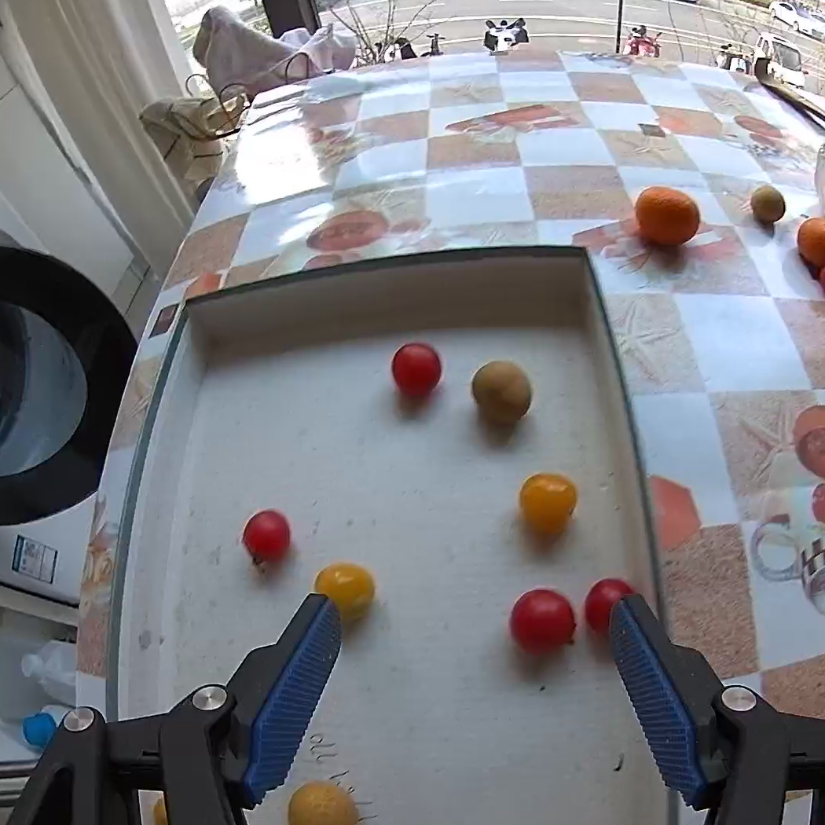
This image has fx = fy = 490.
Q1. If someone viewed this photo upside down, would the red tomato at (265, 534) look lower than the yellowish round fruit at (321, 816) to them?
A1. yes

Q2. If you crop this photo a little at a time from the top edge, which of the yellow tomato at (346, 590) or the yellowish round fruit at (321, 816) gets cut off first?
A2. the yellow tomato

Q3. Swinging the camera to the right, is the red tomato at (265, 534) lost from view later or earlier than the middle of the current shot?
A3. earlier

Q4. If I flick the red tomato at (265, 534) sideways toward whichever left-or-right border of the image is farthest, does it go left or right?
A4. right

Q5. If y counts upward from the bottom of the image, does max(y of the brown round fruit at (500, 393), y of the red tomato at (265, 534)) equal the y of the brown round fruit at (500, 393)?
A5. yes

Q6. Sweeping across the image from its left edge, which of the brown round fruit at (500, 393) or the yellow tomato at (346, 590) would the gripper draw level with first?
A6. the yellow tomato

